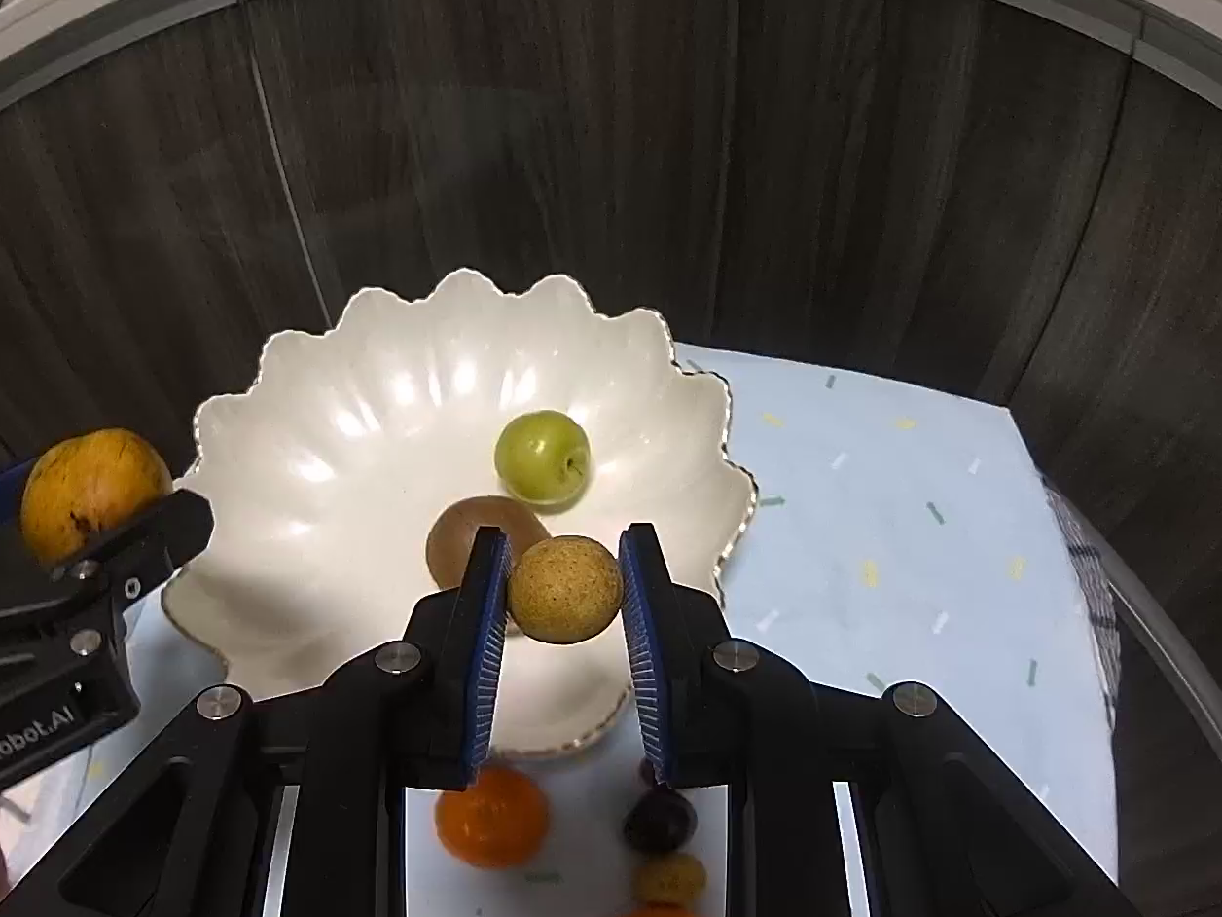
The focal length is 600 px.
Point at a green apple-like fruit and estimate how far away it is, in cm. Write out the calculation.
Position in the image: (540, 451)
Endpoints: (494, 459), (590, 459)
Size in pixels = 590 - 494 = 96 px
Physical size ~ 4.8 cm
Distance = focal length * physical size / size in pixels = 600 * 4.8 / 96 = 30.0 cm
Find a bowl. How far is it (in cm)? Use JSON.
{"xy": [367, 423], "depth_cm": 35.1}
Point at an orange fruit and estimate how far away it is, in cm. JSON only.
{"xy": [491, 824], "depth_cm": 17.8}
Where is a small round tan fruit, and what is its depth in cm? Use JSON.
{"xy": [566, 587], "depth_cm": 10.2}
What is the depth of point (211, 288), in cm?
45.1
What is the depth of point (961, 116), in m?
0.326
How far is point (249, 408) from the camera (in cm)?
30.9
